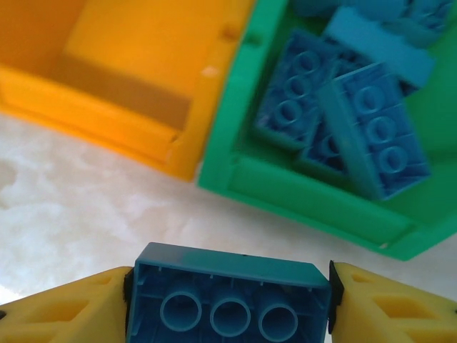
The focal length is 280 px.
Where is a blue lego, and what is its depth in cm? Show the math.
Location: (228, 294)
Endpoints: (133, 291), (328, 313)
Size in pixels = √((328 - 133)² + (313 - 291)²) = 196 px
Actual size ≈ 5.9 cm
Distance = focal length · actual size / size in pixels = 280 · 5.9 / 196 = 8.4 cm
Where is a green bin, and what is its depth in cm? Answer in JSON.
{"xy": [300, 193], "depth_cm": 13.6}
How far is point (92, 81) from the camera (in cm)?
17.5
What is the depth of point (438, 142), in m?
0.142
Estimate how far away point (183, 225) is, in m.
0.174
